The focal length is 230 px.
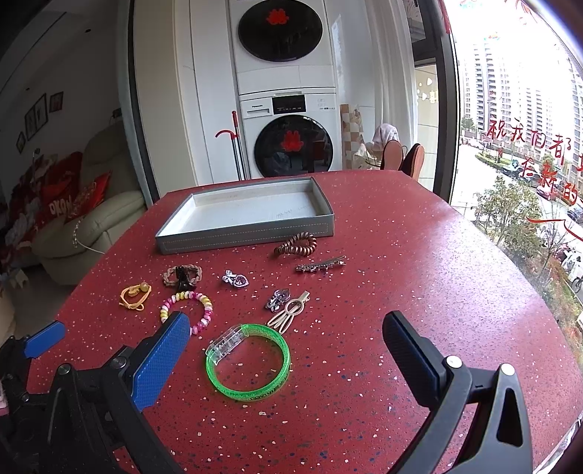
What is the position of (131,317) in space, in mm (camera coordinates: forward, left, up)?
(229, 208, -102)

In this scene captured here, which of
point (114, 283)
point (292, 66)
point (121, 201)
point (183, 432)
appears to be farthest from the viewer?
point (292, 66)

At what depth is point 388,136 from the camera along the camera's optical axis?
106.7cm

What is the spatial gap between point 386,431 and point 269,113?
58.02 inches

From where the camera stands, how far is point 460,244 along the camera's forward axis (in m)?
0.30

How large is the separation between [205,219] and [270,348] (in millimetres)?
332

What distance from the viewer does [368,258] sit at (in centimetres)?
30.0

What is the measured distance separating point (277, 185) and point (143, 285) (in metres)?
0.36

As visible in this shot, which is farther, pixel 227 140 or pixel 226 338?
pixel 227 140

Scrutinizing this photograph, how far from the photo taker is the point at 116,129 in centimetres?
124.2

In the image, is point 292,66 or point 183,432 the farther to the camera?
point 292,66

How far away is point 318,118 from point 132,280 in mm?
1343

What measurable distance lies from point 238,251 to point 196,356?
182 millimetres

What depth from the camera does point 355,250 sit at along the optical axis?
0.32 metres

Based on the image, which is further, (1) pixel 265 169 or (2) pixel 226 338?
(1) pixel 265 169

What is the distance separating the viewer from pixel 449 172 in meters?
0.98

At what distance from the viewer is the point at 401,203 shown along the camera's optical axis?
17.60 inches

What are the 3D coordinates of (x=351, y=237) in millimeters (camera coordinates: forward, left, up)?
(350, -93, 0)

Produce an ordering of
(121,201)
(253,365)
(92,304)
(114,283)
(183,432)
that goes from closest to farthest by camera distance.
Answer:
(183,432), (253,365), (92,304), (114,283), (121,201)

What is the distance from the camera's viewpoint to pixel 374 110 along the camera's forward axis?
1.37 meters

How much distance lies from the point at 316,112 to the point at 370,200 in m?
1.06

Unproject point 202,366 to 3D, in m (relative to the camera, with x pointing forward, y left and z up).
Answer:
(0.178, 0.083, -0.121)

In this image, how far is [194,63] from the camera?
105.4 centimetres
